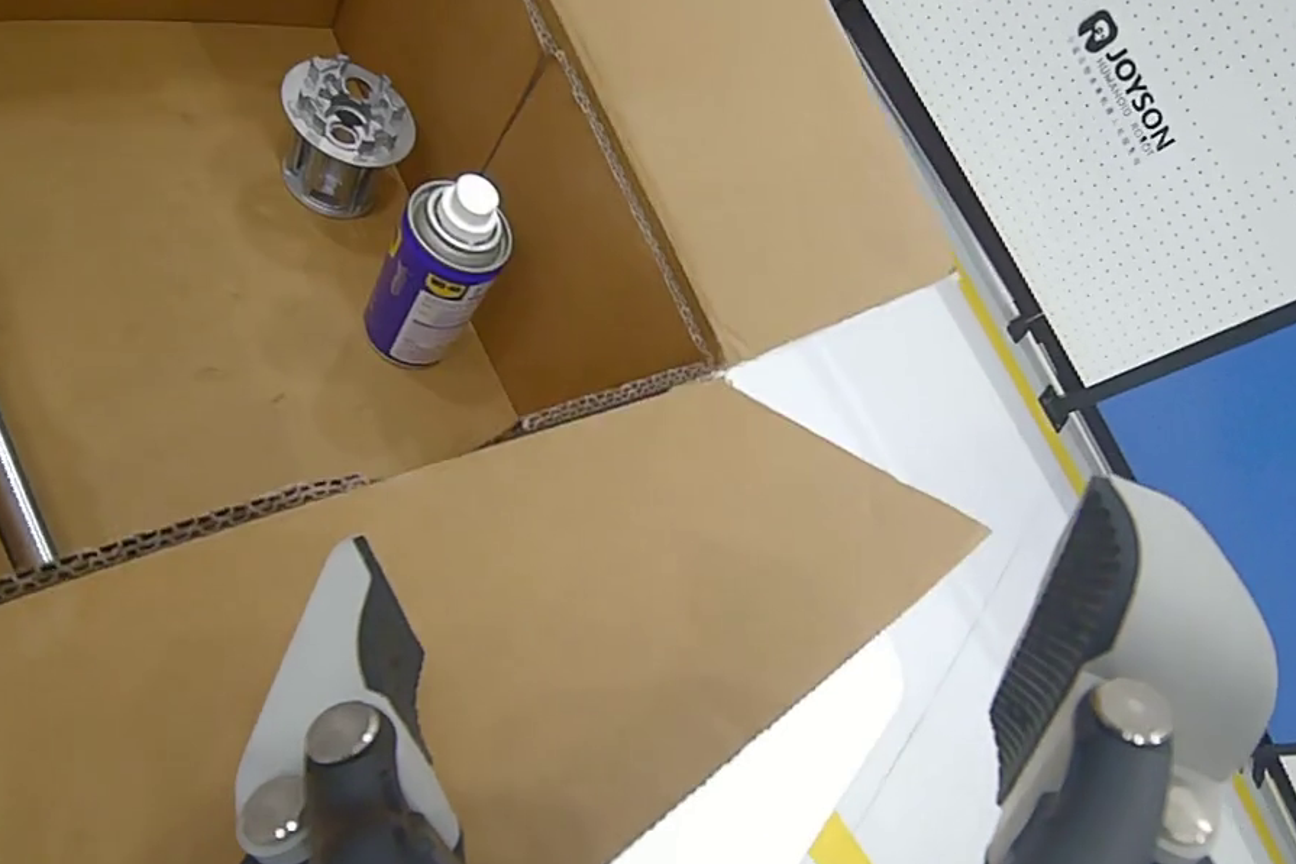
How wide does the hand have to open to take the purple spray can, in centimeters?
About 4.3 cm
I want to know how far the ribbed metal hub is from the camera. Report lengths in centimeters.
About 31.7 cm
